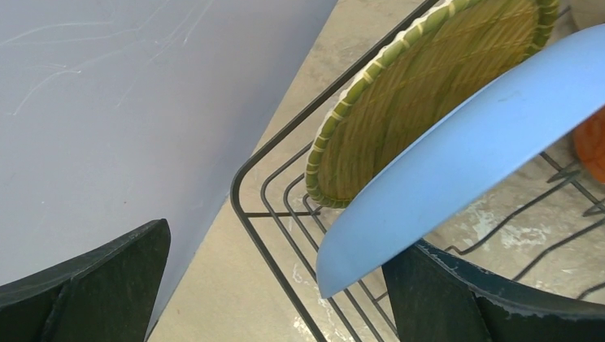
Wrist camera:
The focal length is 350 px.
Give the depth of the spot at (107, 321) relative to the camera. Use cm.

9.6 cm

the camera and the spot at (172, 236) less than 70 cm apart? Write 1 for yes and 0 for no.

1

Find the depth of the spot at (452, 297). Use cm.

8.4 cm

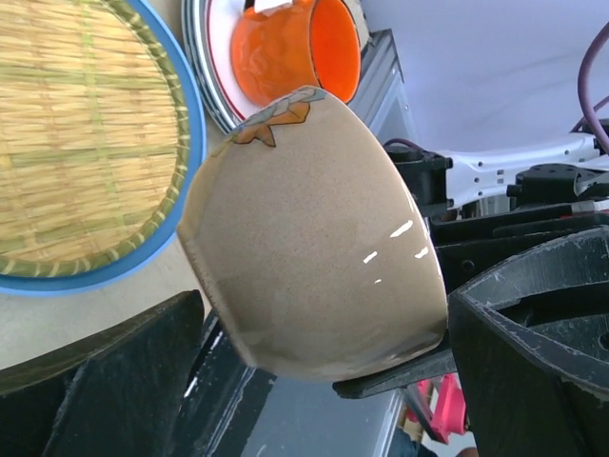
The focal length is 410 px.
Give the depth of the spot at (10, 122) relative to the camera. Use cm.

23.4 cm

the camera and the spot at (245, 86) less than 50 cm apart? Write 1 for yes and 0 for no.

1

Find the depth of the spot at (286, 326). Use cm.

12.0 cm

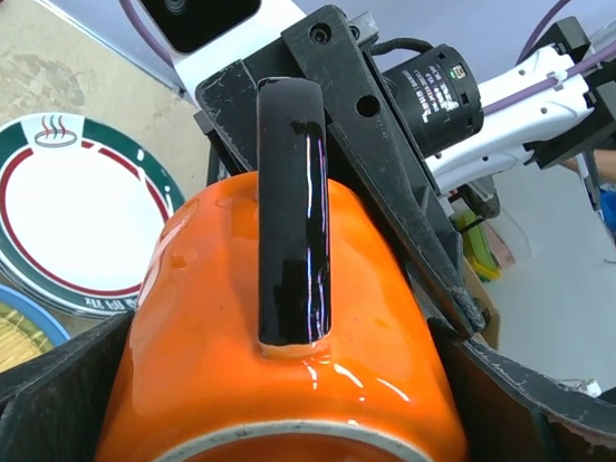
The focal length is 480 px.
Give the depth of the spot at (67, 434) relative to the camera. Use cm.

9.9 cm

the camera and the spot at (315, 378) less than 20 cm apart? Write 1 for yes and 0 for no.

1

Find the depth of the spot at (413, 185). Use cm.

18.4 cm

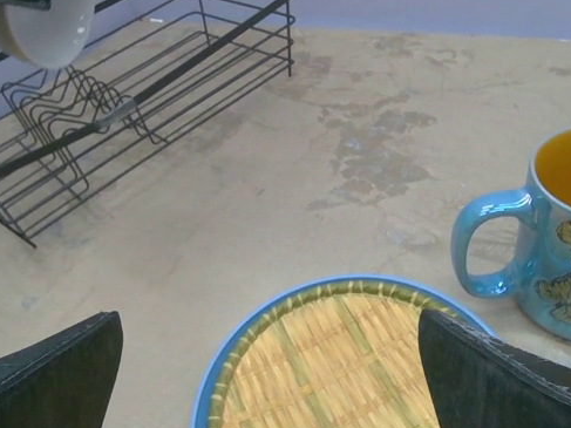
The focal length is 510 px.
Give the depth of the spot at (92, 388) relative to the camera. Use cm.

12.1 cm

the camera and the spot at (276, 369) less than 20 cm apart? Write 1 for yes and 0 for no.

0

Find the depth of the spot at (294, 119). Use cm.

57.9 cm

